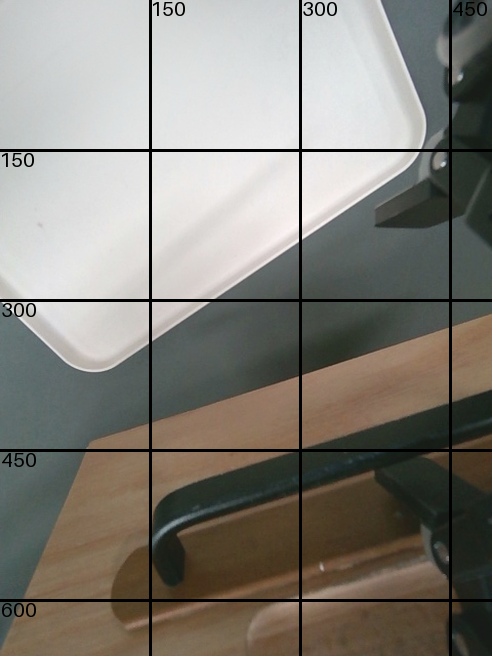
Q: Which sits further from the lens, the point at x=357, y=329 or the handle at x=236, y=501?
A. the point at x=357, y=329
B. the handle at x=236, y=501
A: A
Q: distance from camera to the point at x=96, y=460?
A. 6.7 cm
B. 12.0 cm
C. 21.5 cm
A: C
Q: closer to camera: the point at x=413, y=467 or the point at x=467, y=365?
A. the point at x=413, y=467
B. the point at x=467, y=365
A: A
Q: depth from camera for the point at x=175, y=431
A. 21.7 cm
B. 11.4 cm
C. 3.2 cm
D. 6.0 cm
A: A
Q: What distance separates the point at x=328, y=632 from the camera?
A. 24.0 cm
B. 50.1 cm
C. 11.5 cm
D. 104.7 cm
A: C
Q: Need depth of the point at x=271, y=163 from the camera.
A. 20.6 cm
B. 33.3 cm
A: B
